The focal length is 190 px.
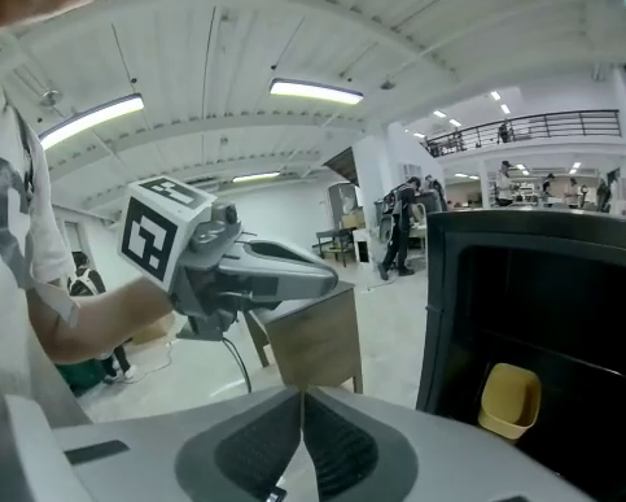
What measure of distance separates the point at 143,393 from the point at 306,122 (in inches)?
169.98

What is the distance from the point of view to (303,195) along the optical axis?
523.5 centimetres

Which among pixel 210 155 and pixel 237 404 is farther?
pixel 210 155

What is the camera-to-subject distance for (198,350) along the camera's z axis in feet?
6.462

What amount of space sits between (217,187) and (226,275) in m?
5.016

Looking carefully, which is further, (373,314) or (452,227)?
(373,314)

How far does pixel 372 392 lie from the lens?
107.4 cm

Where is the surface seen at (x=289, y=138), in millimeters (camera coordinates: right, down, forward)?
(-438, -2230, 3680)

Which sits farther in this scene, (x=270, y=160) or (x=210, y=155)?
(x=270, y=160)

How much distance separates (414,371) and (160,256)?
5.235 feet

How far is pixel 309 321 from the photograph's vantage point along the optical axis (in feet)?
2.736

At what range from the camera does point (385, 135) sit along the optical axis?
3.529 metres

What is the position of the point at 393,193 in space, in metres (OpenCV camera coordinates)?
(1.343, -0.985, 3.197)

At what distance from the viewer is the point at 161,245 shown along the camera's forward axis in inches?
4.85

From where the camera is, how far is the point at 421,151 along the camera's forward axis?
13.401 feet

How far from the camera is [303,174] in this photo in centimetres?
507.1

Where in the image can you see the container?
(508, 400)

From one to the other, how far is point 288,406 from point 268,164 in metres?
4.766
